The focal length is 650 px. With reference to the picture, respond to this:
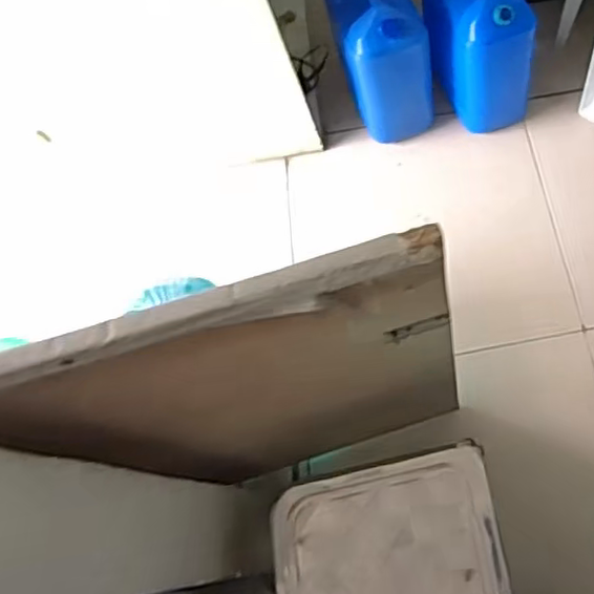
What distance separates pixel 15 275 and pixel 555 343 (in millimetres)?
1035

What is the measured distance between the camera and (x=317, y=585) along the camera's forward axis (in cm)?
88.7

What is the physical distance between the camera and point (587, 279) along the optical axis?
4.474ft

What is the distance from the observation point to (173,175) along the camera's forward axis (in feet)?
4.88

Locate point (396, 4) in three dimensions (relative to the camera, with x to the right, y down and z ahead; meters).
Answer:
(0.191, -0.568, 1.181)

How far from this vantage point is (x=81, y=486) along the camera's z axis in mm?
713

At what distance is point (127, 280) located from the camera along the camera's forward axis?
146.2cm

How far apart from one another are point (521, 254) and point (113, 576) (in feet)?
3.27

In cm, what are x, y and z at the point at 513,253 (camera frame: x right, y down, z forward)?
(49.5, -9.9, 142.7)

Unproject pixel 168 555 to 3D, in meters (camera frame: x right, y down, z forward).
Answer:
(-0.127, 0.277, 0.873)

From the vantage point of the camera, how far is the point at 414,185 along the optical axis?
1.46m

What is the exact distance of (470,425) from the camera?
4.540 ft

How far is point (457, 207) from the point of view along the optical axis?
145.6 centimetres

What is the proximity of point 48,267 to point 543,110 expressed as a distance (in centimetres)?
108.9

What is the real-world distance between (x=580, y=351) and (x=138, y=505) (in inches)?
33.83

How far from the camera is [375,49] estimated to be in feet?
3.94
